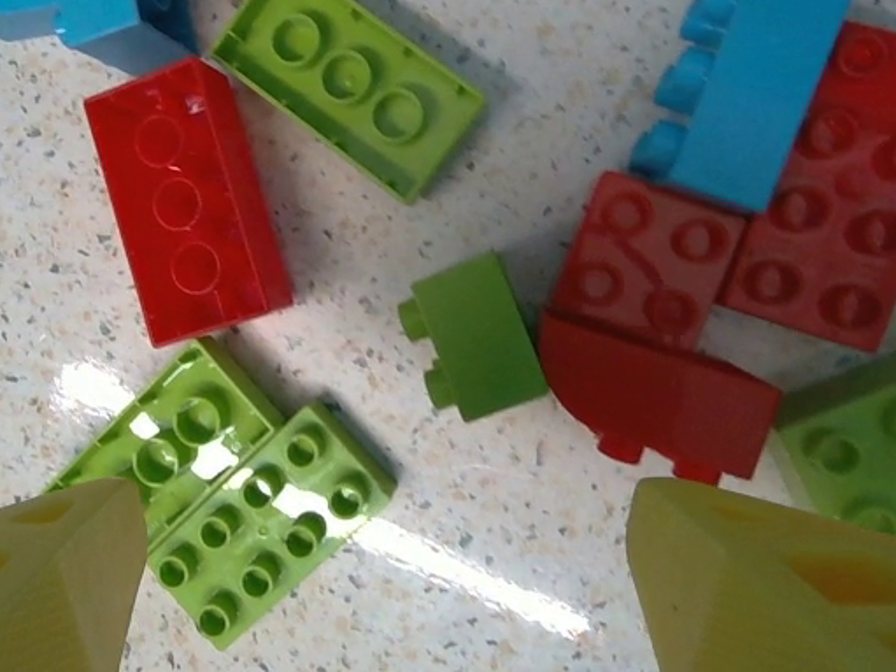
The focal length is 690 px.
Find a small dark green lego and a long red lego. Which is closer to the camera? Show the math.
Small dark green lego: at (477, 339), depth ≈ 14.3 cm
Long red lego: at (188, 199), depth ≈ 16.5 cm
Comparison: 14.3 < 16.5
Closer to the camera: small dark green lego
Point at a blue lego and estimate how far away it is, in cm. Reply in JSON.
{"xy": [767, 41], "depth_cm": 13.1}
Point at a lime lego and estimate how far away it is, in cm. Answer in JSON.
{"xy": [346, 72], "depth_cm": 17.0}
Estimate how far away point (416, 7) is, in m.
0.175
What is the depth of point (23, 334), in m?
0.199
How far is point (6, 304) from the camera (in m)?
0.200
